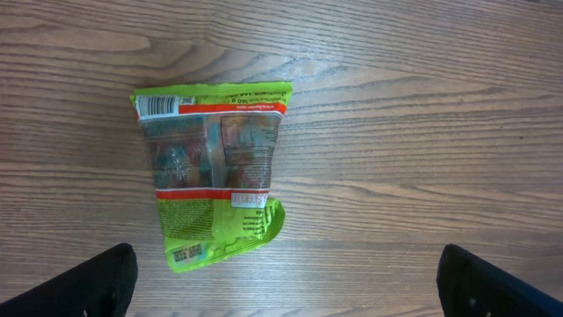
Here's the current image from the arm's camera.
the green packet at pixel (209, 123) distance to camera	245 mm
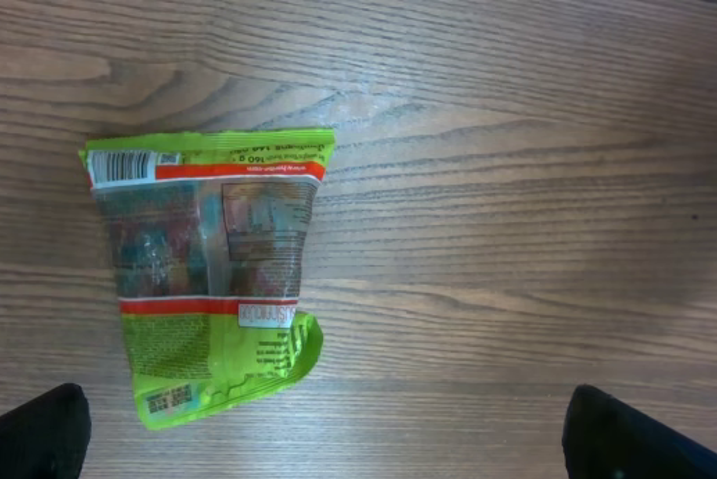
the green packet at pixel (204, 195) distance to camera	245 mm
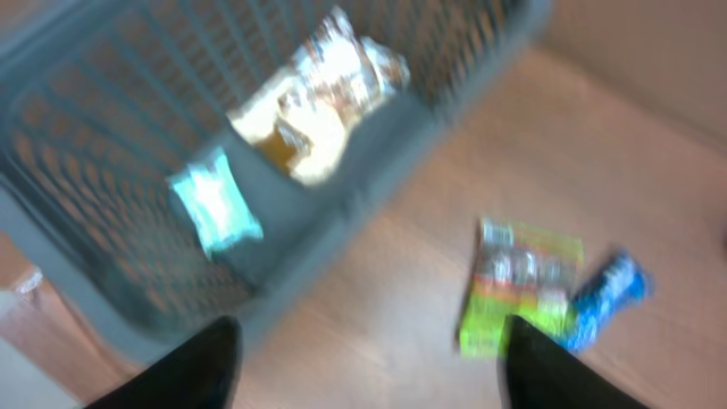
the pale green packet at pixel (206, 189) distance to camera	487 mm
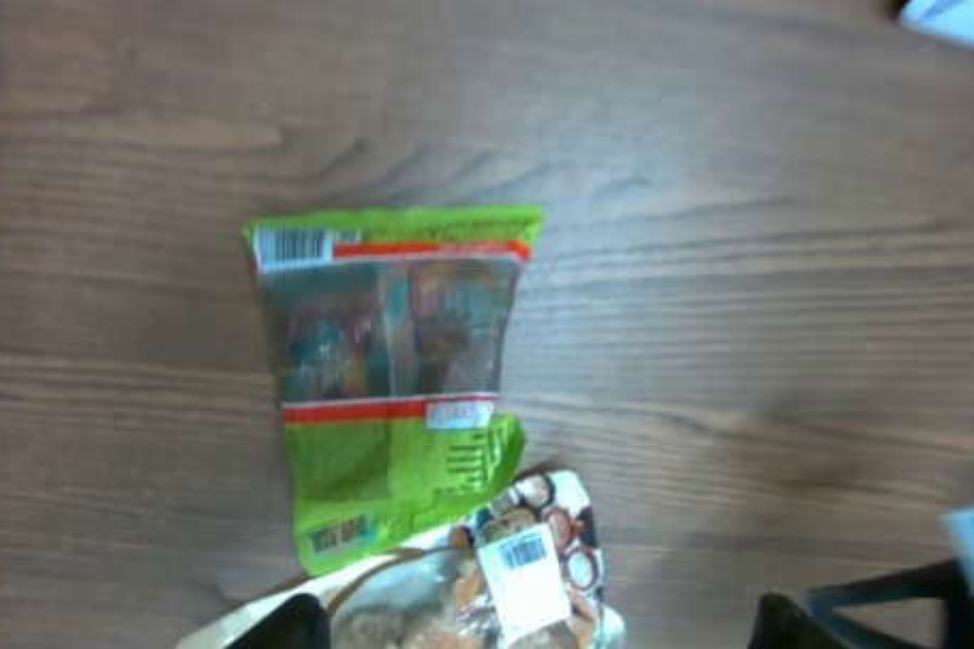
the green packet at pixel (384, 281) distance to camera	323 mm
